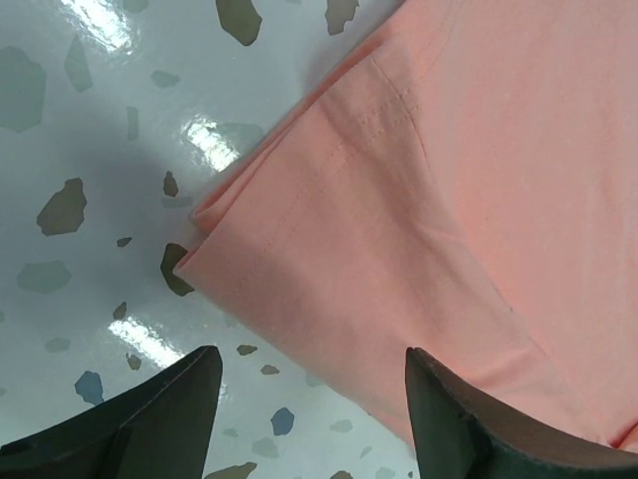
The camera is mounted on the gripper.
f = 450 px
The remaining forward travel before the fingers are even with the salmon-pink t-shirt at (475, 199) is 10.0 cm.
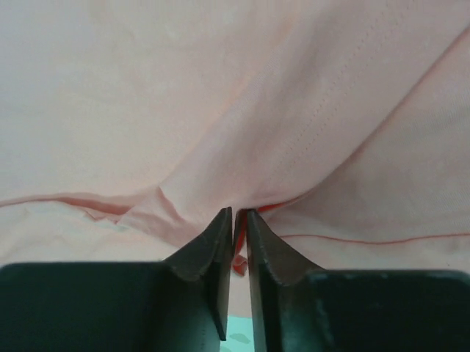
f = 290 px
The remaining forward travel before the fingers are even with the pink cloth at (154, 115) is 5.9 cm.
